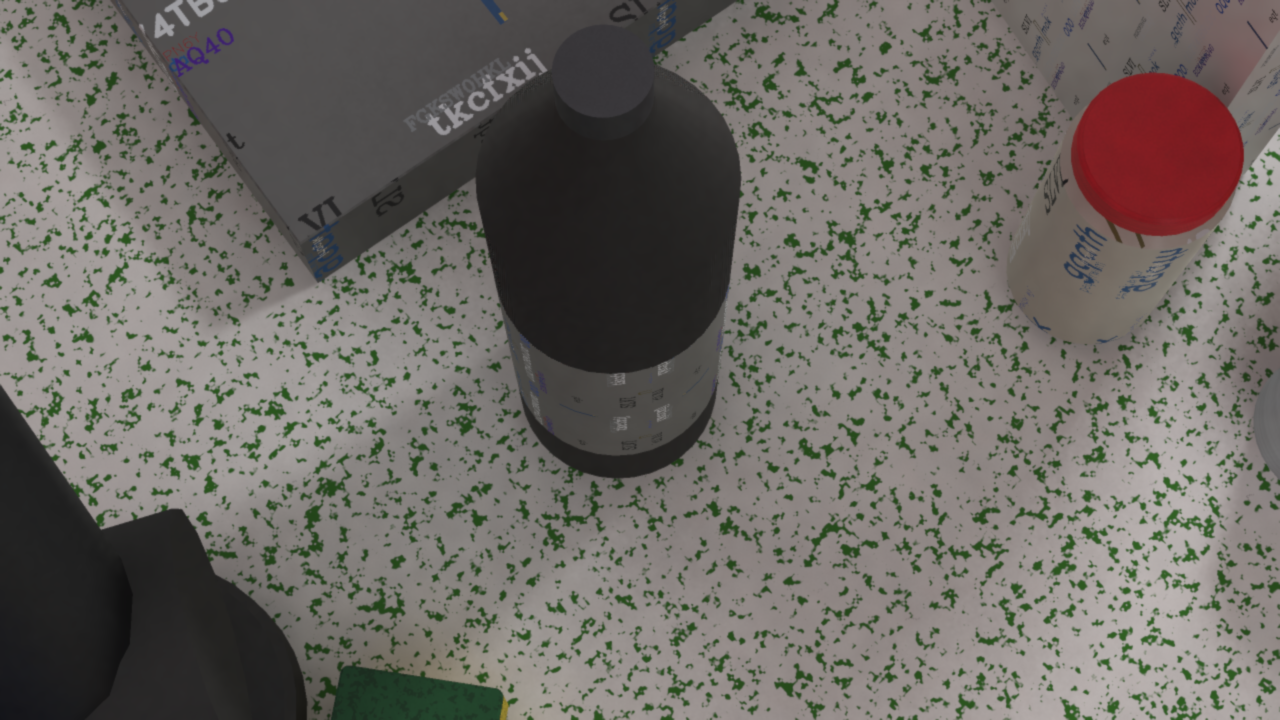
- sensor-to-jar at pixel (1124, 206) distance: 72.5 cm
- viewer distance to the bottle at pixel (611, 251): 60.5 cm
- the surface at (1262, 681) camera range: 81.3 cm
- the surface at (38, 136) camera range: 89.2 cm
